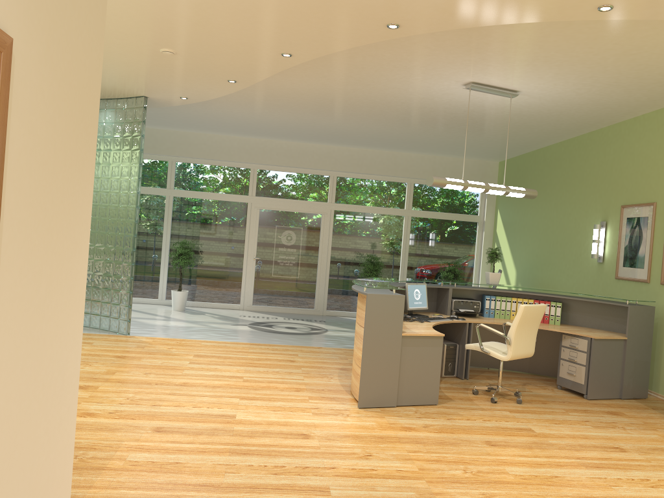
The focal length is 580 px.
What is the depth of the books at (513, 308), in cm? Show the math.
Opposite edges: (513, 297), (512, 320)
True size ≈ 30.3 cm
Size in pixels = √((513 − 512)² + (320 − 297)²) = 23 px
Distance = focal length × true size ÷ size in pixels = 580 × 30.3 ÷ 23 = 764.1 cm
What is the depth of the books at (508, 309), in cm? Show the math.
Opposite edges: (509, 297), (507, 319)
True size ≈ 30.0 cm
Size in pixels = √((509 − 507)² + (319 − 297)²) = 22 px
Distance = focal length × true size ÷ size in pixels = 580 × 30.0 ÷ 22 = 790.9 cm
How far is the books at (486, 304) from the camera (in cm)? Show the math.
Opposite edges: (486, 294), (485, 317)
True size ≈ 29.6 cm
Size in pixels = √((486 − 485)² + (317 − 294)²) = 23 px
Distance = focal length × true size ÷ size in pixels = 580 × 29.6 ÷ 23 = 746.4 cm
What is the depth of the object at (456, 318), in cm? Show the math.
Opposite edges: (447, 318), (465, 318)
True size ≈ 22.1 cm
Size in pixels = 465 − 447 = 18 px
Distance = focal length × true size ÷ size in pixels = 580 × 22.1 ÷ 18 = 712.1 cm
